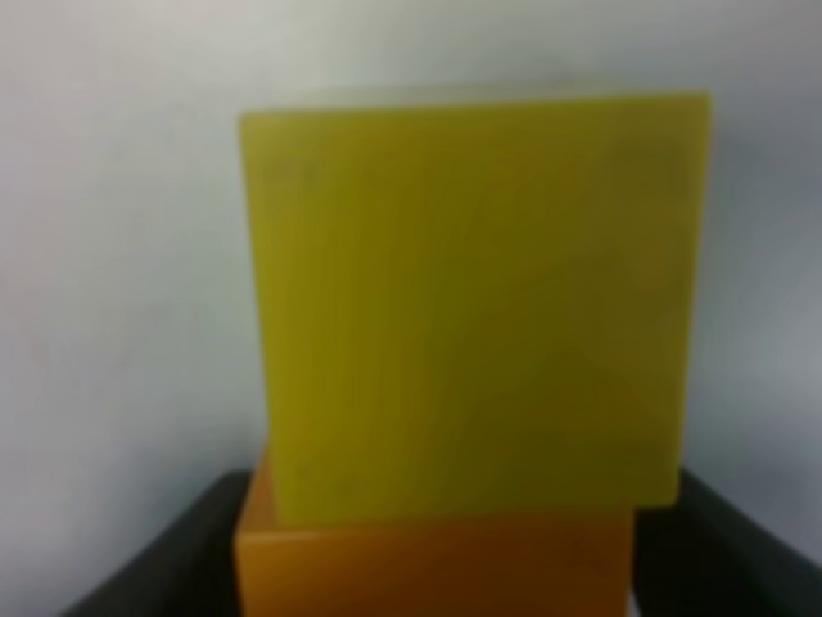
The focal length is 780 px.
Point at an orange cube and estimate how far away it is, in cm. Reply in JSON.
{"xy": [437, 566], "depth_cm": 9.1}
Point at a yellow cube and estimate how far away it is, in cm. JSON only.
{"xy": [475, 310], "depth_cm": 8.0}
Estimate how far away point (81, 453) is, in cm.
11.9
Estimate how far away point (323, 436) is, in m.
0.085
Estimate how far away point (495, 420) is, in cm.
8.5
